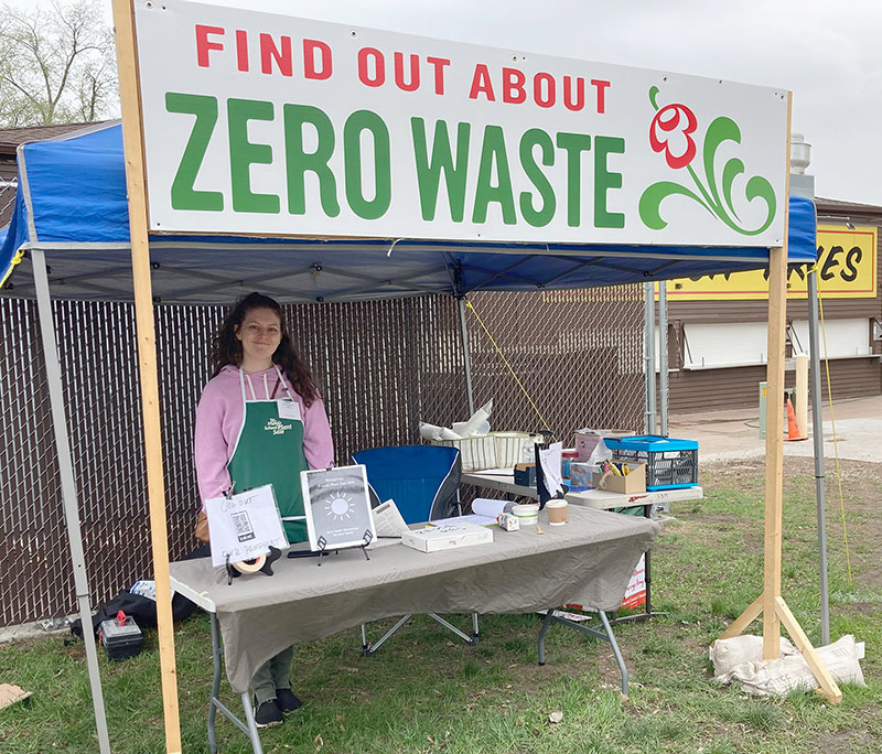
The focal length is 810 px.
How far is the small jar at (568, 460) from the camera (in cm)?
469.5
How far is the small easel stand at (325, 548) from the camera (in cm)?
284.4
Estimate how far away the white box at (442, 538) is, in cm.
311.9
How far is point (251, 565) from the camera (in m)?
2.689
